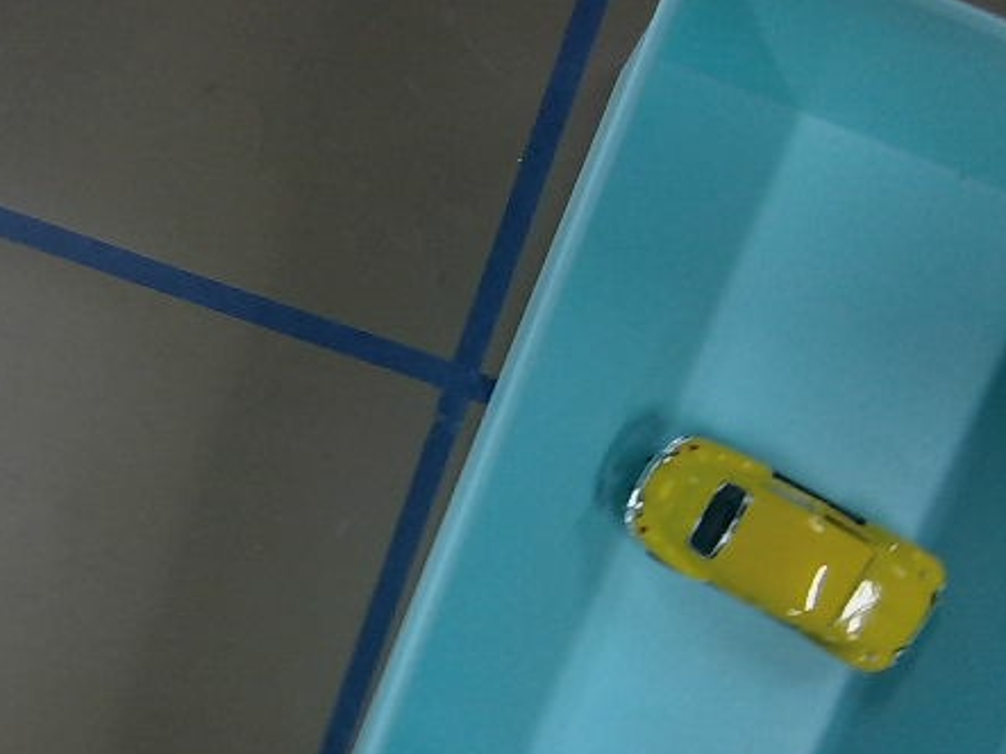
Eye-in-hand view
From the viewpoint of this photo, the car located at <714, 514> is 34.7 centimeters away.
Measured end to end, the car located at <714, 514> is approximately 10.7 centimeters.
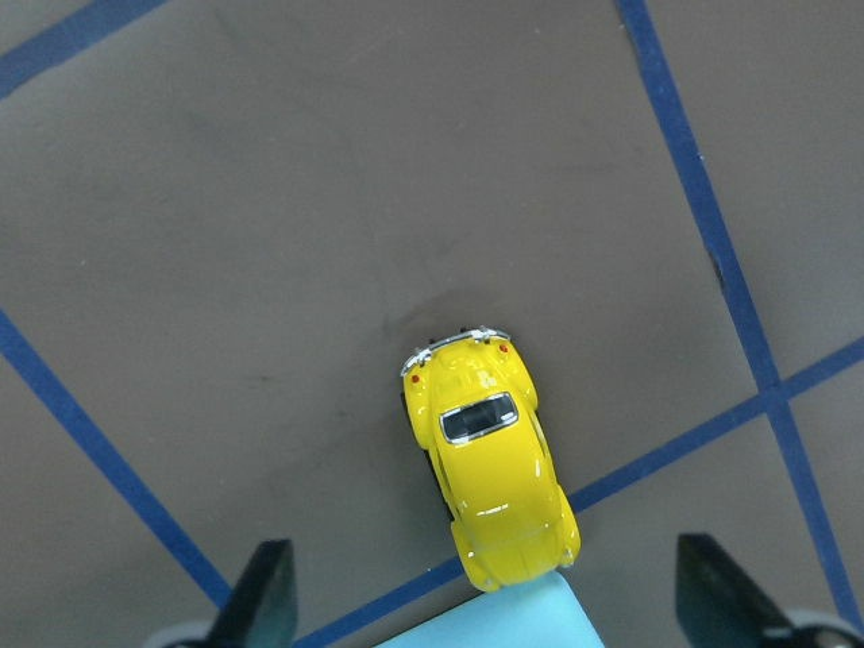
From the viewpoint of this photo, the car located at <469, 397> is 21.0 centimeters away.
